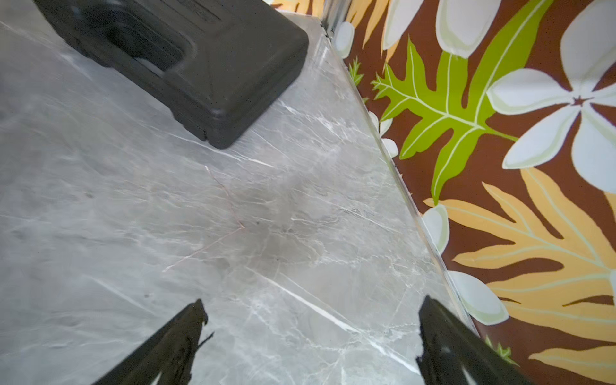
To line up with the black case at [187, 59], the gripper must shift left.
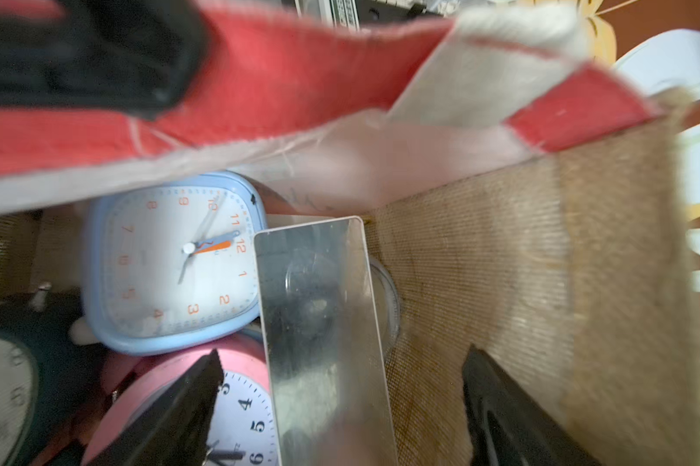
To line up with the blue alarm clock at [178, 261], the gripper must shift left.
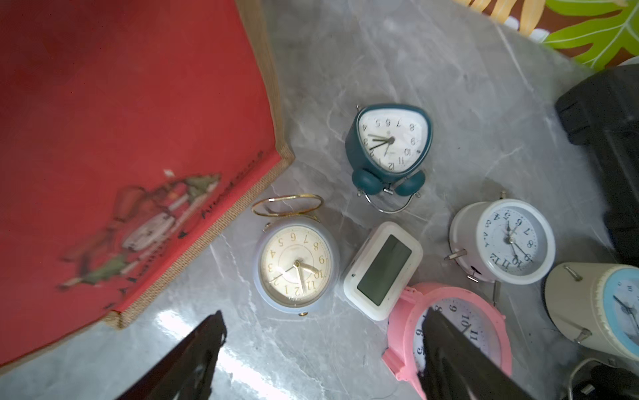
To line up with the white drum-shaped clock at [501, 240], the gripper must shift right.
